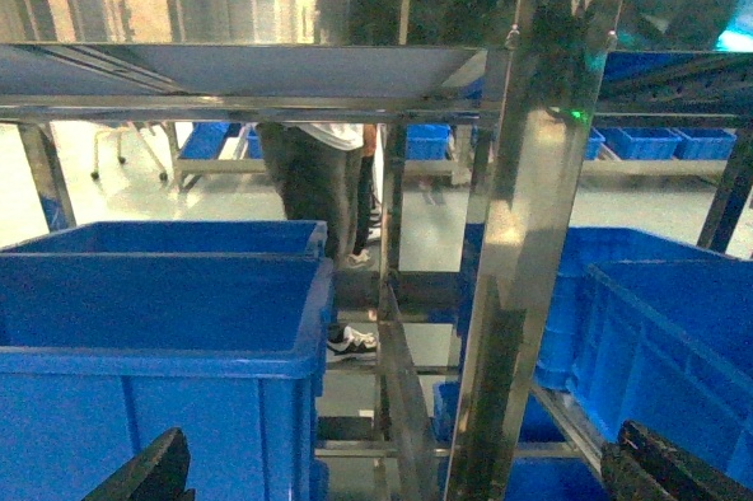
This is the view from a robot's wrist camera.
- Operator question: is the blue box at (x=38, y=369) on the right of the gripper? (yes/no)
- no
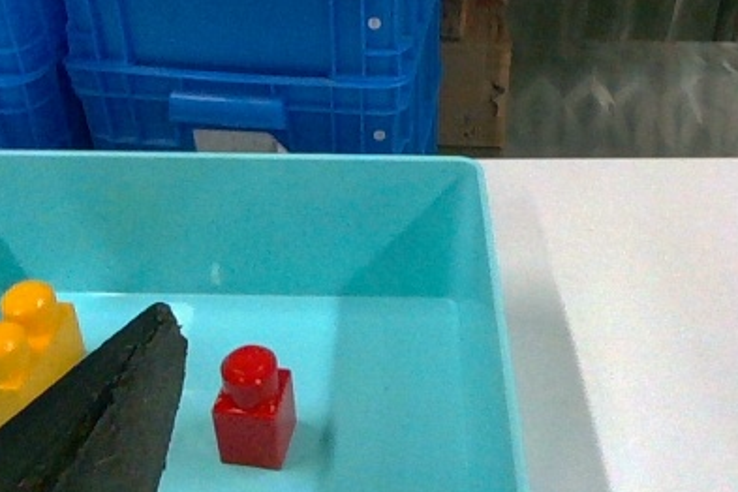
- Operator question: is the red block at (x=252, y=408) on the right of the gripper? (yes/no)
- no
